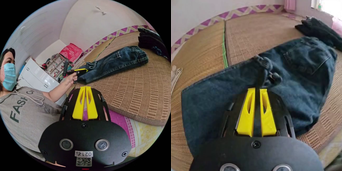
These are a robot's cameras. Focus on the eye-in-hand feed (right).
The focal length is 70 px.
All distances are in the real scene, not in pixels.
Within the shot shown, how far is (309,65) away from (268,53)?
0.758 feet

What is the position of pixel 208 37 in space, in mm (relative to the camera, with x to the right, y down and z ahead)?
(-673, -664, 782)

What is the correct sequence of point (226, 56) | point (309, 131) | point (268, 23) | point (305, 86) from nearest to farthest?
point (309, 131), point (305, 86), point (226, 56), point (268, 23)

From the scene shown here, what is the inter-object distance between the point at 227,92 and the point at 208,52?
50.4 cm

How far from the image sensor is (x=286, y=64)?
14.25 inches

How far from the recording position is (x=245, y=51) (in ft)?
1.559

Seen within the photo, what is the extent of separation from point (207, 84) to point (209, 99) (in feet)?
0.292

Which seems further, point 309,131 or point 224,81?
point 224,81

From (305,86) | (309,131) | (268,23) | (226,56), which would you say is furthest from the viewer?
(268,23)

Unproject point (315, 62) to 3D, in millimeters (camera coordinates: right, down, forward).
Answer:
(313, -128, 309)

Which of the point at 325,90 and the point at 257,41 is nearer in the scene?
the point at 325,90

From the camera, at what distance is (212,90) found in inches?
12.54

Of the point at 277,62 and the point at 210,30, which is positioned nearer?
the point at 277,62

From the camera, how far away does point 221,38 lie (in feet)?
2.175

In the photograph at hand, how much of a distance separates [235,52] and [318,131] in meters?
0.638

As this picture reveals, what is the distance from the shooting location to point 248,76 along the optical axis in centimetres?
33.4

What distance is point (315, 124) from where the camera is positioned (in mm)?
218

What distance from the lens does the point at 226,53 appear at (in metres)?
0.488

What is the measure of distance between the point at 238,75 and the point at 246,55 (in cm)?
17.4

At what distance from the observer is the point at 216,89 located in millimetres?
320

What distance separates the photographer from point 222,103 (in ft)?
0.943

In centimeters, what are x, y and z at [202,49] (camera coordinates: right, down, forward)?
(-57.9, -39.0, 61.8)

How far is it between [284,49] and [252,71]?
24.3 cm
